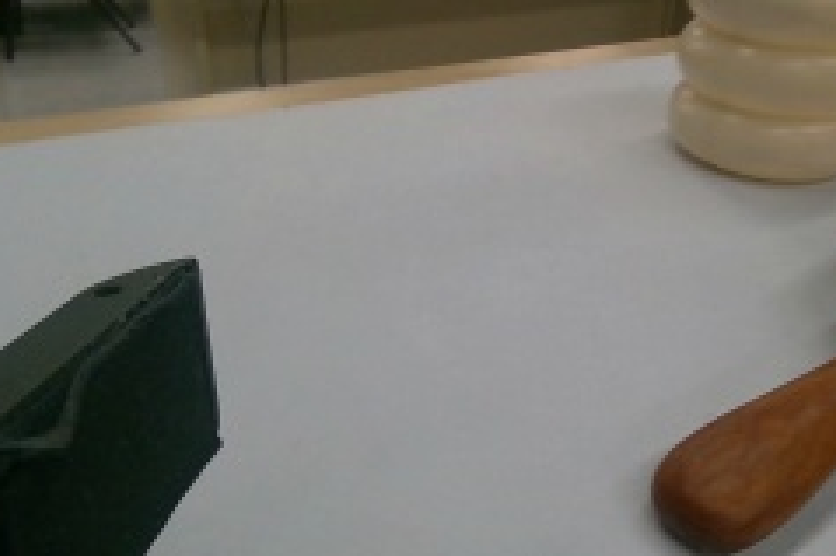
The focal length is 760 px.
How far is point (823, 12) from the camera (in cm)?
32.9
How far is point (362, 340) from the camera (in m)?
0.250
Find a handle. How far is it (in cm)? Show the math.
Position in the image: (746, 470)
Endpoints: (774, 389), (833, 468)
Apparent size = √((833 − 774)² + (468 − 389)²) = 99 px
Real size ≈ 2.3 cm
Depth = focal length × real size ÷ apparent size = 760 × 2.3 ÷ 99 = 17.7 cm
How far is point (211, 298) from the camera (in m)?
0.266
